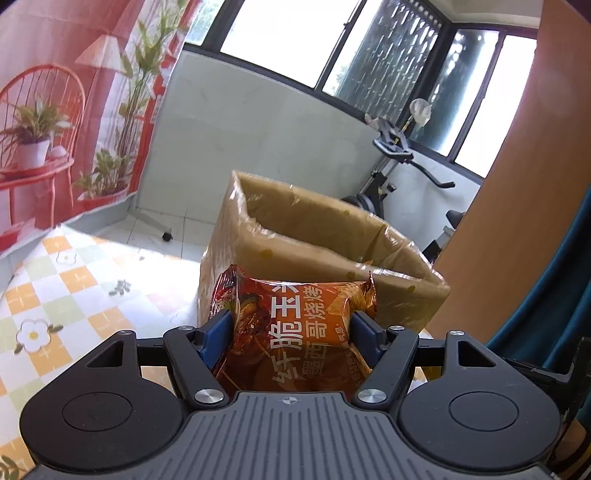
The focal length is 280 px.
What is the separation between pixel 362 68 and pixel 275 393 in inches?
78.11

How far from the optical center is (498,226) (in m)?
0.535

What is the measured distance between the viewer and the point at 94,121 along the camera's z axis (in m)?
0.697

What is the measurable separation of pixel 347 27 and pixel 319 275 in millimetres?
1885

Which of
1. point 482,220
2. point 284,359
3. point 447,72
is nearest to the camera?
point 284,359

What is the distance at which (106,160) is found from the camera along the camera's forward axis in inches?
33.58

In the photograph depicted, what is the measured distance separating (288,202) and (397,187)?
4.338 ft

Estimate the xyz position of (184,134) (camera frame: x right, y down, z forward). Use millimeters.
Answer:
(-566, -607, 1264)

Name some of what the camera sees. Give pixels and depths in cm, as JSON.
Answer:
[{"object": "red bag", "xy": [292, 332], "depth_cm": 12.0}]

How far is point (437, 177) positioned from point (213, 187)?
4.014 ft

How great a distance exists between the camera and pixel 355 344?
0.120m

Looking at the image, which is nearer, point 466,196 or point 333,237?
point 333,237

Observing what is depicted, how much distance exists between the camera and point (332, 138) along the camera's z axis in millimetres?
1591

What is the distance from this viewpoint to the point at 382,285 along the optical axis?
25.6cm

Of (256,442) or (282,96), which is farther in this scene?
(282,96)

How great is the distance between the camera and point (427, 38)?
1452mm

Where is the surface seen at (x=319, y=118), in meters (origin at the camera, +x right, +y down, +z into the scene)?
(0.154, -0.782, 1.496)

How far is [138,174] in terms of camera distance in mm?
1104
